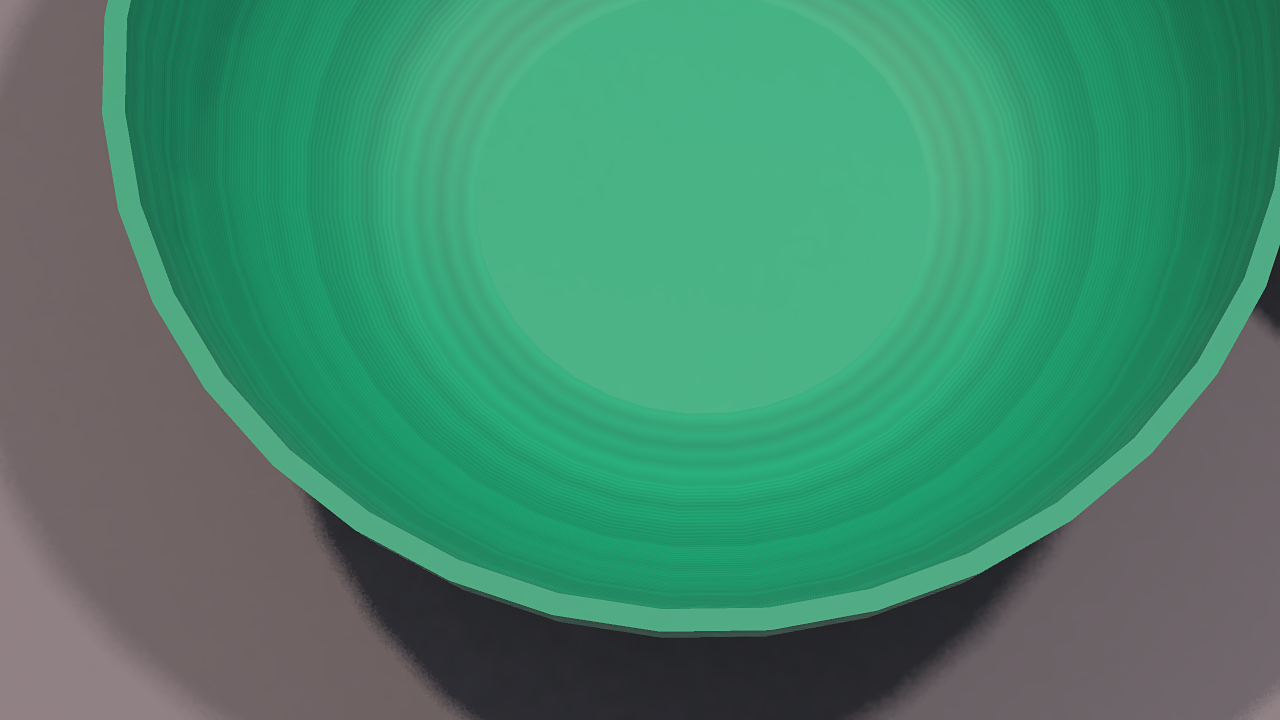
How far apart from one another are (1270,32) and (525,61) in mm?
111

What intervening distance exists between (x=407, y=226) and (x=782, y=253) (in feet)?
0.173

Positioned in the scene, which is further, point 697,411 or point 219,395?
point 697,411

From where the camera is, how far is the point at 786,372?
73.6cm

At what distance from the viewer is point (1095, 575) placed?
730 mm

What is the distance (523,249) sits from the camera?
74.3 cm

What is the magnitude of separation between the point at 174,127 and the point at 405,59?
48 mm

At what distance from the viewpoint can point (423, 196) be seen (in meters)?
0.745

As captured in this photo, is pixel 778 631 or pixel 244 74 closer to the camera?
pixel 778 631

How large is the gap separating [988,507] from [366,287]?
0.094 meters

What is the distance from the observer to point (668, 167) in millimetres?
747

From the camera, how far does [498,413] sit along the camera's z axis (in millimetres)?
733

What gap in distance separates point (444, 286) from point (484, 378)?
0.049ft

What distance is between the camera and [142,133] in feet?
2.304

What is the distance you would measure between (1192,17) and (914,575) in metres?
0.099

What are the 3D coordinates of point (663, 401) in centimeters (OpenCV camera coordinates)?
(0.3, 0.6, 73.5)

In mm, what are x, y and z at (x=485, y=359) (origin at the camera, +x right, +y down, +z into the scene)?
(-21, 0, 736)

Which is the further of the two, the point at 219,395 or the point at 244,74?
the point at 244,74

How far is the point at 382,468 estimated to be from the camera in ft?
2.328

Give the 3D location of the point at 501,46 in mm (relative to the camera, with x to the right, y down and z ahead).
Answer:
(-20, -44, 753)

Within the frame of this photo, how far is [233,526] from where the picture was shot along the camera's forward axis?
73.3 centimetres
